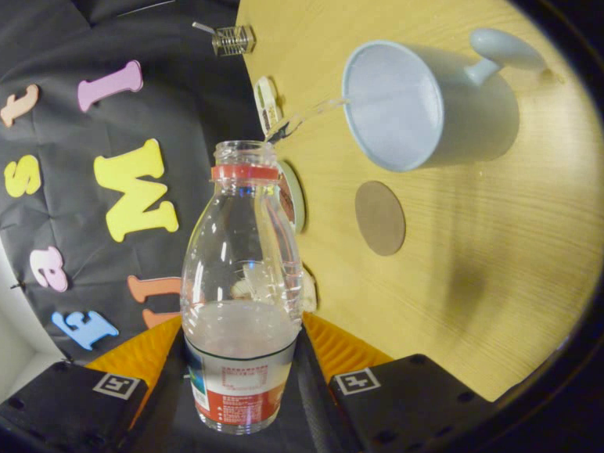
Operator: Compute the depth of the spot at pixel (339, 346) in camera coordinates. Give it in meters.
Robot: ~0.108 meters.
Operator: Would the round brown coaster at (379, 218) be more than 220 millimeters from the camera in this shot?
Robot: Yes.
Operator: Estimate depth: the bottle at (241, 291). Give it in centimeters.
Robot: ~9.9 centimeters.
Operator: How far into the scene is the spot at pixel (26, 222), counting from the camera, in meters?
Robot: ~0.606 meters.
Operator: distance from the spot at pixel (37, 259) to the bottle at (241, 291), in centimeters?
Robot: ~123.5 centimeters.
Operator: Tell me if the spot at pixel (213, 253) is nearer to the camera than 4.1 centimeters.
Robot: No.
